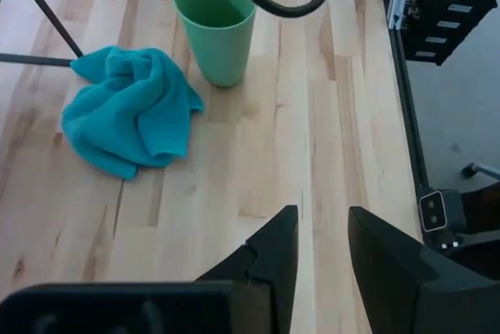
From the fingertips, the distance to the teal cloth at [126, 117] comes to 30.9 cm.
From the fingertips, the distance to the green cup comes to 34.5 cm.
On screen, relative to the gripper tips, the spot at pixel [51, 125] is higher.
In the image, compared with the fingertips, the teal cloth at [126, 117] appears higher.
